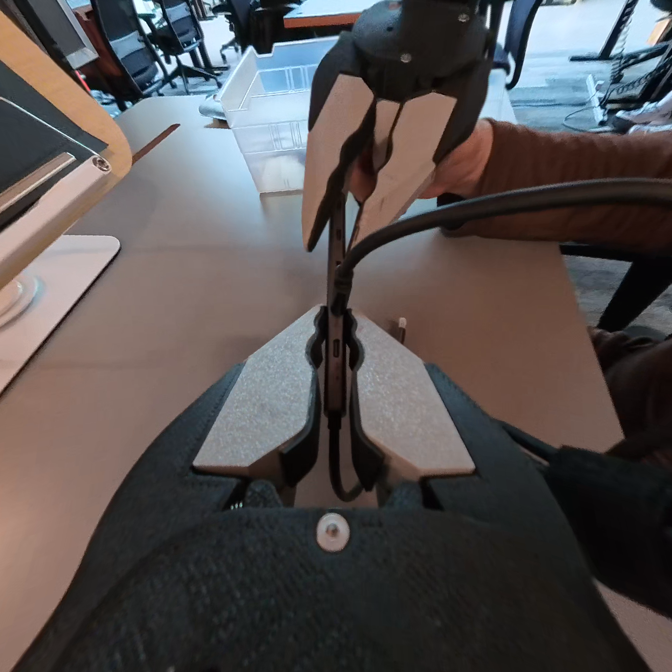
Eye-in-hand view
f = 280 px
(1) Need to know if the point at (274, 15) is further from the camera than the point at (197, 296).
Solution: yep
(2) I'm trying to figure out how much farther back the point at (514, 384) is than the point at (305, 212). Any idea in inches? Round it. Write numbers in words.
Solution: two inches
(3) Can you tell how much farther the camera is from the point at (146, 147) than from the point at (487, 131) in inches? Round it. Write numbers in words.
Solution: ten inches
